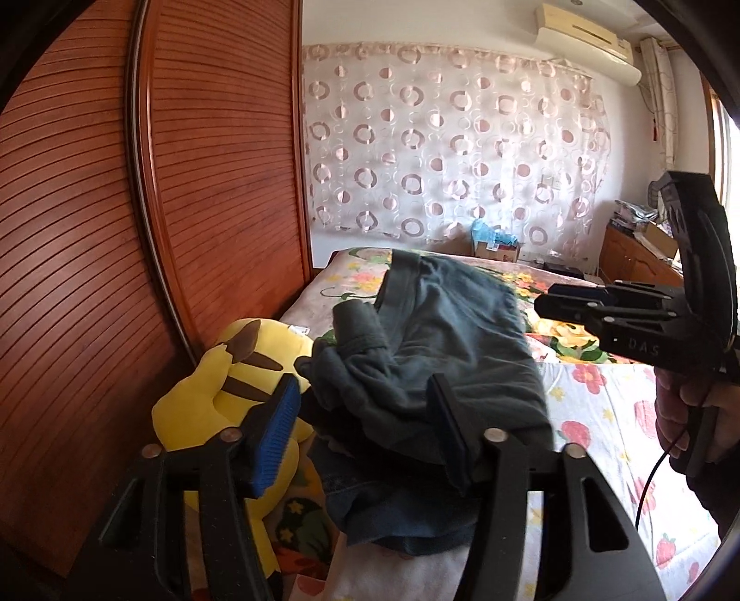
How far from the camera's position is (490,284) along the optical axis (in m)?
0.257

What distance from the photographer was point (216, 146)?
0.512 m

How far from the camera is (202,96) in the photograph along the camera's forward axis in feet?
1.361

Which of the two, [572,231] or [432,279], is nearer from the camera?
[432,279]

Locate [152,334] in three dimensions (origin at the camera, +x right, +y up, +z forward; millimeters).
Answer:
(-410, -46, 445)

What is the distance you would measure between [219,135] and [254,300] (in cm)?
46.7

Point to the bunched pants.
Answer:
[430,365]

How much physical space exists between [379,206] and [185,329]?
1.542 metres

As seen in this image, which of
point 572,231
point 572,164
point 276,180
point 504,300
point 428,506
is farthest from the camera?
point 572,231

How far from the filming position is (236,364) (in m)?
0.398

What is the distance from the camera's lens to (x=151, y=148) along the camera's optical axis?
0.323m

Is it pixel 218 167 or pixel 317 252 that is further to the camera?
pixel 317 252

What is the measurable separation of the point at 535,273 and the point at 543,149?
929 millimetres

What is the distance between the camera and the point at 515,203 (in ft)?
5.094

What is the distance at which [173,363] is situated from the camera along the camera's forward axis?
50.6 centimetres

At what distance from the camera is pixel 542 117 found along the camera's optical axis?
1.195m

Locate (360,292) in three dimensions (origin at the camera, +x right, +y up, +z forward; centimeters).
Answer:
(-0.9, 5.9, 91.3)

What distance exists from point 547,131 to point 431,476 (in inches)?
78.29
